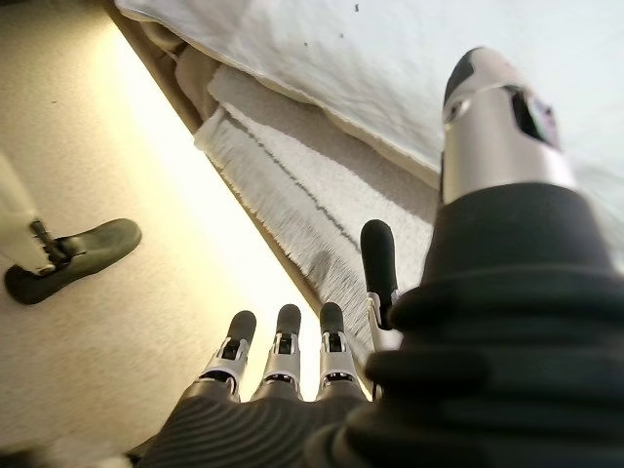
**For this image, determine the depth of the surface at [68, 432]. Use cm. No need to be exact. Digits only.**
37

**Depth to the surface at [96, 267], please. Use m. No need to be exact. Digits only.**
0.46

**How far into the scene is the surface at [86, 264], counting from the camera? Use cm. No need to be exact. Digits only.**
46

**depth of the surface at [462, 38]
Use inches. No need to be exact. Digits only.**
7

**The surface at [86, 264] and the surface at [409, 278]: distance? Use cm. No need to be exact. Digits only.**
47

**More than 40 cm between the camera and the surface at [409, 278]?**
No.

